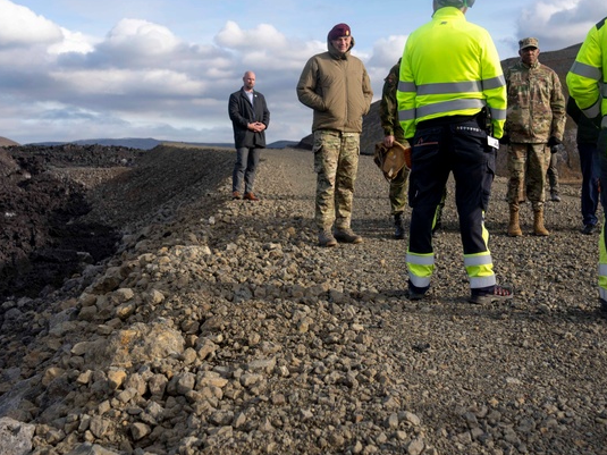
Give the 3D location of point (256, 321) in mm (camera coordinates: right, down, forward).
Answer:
(-339, 683, 4894)

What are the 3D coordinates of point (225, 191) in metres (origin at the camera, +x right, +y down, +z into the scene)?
(-1.44, -0.67, 12.19)

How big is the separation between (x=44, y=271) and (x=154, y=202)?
6780 millimetres

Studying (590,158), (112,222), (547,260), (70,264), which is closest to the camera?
(547,260)

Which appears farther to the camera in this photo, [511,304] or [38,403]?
[511,304]

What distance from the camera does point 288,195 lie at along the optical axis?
451 inches

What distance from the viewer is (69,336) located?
5802 mm

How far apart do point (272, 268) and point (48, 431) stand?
112 inches

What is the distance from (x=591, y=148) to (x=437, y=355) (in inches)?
189

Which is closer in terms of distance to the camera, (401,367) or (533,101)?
(401,367)

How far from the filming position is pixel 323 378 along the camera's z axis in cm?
403

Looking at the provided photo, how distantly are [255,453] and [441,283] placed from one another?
10.6 feet

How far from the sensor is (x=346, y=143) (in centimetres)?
733

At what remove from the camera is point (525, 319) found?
5.09m

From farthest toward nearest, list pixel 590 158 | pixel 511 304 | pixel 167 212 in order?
pixel 167 212
pixel 590 158
pixel 511 304

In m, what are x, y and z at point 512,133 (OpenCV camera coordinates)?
(2.52, -1.14, 7.95)

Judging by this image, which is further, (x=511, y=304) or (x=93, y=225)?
(x=93, y=225)

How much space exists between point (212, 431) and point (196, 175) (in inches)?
633

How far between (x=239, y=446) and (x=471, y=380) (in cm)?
151

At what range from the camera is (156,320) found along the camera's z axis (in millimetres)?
4941

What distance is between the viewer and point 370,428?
344cm

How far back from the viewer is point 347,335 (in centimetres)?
469

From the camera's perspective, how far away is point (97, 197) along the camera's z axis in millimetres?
22536
